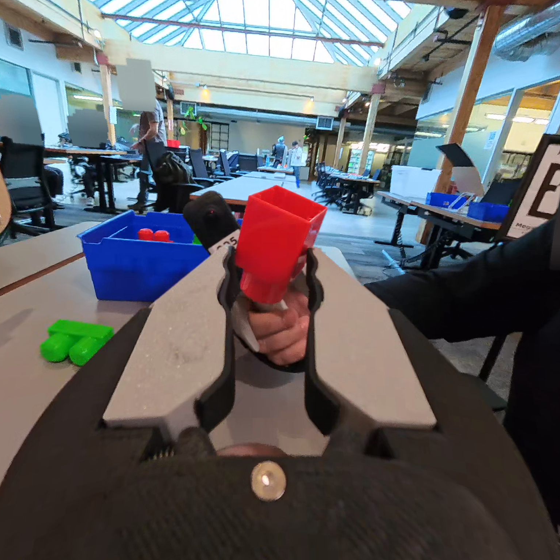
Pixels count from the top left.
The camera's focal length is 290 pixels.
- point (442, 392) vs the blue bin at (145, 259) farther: blue bin at (145, 259)
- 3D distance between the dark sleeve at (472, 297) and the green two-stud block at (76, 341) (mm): 496
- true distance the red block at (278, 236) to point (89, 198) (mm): 5636
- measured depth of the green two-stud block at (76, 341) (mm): 318
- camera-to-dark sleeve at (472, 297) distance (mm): 411
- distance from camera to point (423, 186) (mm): 3498
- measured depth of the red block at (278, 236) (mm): 134
